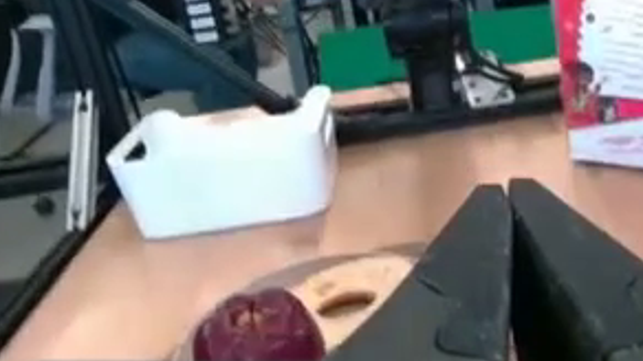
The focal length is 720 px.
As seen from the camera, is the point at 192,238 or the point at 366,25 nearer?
the point at 192,238

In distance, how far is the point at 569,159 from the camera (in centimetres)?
64.6

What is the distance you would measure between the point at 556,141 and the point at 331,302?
0.311 meters

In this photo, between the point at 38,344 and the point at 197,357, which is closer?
the point at 197,357

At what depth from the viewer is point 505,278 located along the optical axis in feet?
0.242

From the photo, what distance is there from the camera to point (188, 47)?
0.776 meters

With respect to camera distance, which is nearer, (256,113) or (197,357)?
(197,357)

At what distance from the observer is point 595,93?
59.2 cm

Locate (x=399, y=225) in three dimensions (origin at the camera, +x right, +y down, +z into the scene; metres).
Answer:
(0.068, 0.037, 0.610)

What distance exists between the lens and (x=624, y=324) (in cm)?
6.2

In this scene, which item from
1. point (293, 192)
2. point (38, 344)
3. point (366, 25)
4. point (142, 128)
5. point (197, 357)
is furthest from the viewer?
point (366, 25)

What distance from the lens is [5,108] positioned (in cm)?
93.8

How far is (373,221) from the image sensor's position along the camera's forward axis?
2.064ft

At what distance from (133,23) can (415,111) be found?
1.028ft

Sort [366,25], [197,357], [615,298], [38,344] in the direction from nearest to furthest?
[615,298] → [197,357] → [38,344] → [366,25]

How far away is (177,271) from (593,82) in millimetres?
388

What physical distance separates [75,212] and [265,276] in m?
0.269

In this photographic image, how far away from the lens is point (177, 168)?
0.654m

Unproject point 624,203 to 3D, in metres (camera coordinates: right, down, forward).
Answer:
(0.245, 0.020, 0.556)

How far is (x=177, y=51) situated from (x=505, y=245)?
0.731 m

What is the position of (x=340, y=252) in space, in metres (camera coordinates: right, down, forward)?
(0.017, 0.057, 0.595)

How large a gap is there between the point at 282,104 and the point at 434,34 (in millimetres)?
180

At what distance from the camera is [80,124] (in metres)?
0.791
